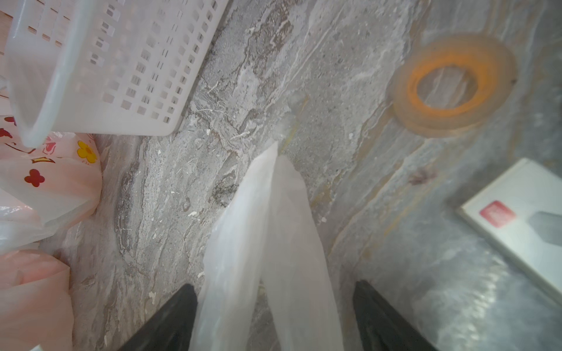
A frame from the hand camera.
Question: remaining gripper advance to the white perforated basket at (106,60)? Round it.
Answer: 10 centimetres

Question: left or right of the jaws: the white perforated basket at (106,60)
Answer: Left

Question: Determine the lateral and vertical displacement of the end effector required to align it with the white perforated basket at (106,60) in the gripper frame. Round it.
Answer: 12 centimetres to the left / 10 centimetres up

